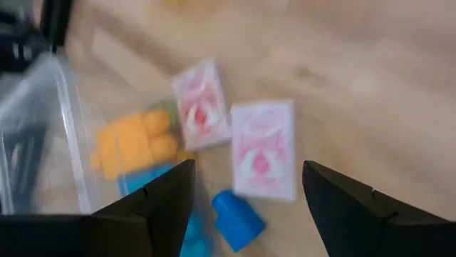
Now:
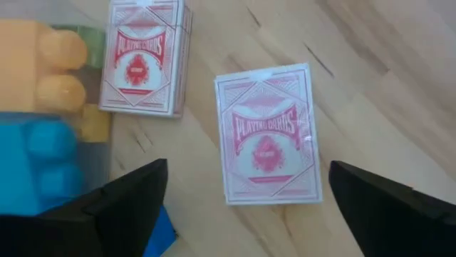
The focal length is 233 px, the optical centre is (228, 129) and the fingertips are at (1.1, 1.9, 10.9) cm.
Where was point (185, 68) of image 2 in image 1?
[229, 102]
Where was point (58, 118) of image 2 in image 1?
[166, 163]
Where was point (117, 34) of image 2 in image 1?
[182, 99]
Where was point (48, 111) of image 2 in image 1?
[161, 160]
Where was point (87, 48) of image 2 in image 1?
[169, 115]
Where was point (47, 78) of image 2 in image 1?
[154, 141]
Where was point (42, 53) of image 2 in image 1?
[147, 128]
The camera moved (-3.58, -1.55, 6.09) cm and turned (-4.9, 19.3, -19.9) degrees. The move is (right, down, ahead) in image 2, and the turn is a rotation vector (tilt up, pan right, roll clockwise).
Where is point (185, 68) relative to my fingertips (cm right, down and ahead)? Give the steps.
Same point in image 1: (229, 102)
Lens distortion: small
Without the rotation = (229, 102) rotated by (4.9, -19.3, 19.9) degrees = (162, 68)
Parallax in x = 162 - 185 = -23 px
Pixels from centre = 162 - 228 = -66 px
Depth = (focal length · move right - pixels from centre · move ahead) / parallax = (233 · (-3.58) - (-66) · 6.09) / (-23) = (-834.14 - (-401.94)) / (-23) = -432.2 / (-23) = 18.8 cm
Right of the camera = (x - centre x) · depth / focal length = (185 - 228) · 18.8 / 233 = -3.5 cm
Down from the camera = (y - centre y) · depth / focal length = (68 - 129) · 18.8 / 233 = -4.9 cm
Offset = (right, down, depth) - fingertips = (-3.5, -4.9, 18.8) - (1.1, 1.9, 10.9) = (-4.6, -6.8, 7.9) cm
Between the fingers? no
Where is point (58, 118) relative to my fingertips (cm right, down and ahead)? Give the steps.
Same point in image 1: (166, 163)
Lens distortion: small
Without the rotation = (166, 163) rotated by (4.9, -19.3, 19.9) degrees = (66, 105)
Parallax in y = 105 - 118 = -13 px
Pixels from centre = 105 - 129 = -24 px
Depth = (focal length · move down - pixels from centre · move ahead) / parallax = (233 · (-1.55) - (-24) · 6.09) / (-13) = (-361.15 - (-146.16)) / (-13) = -214.99 / (-13) = 16.5 cm
Right of the camera ≈ -12.2 cm
Down from the camera ≈ -0.7 cm
Offset = (right, down, depth) - fingertips = (-12.2, -0.7, 16.5) - (1.1, 1.9, 10.9) = (-13.3, -2.6, 5.6) cm
Between the fingers? no
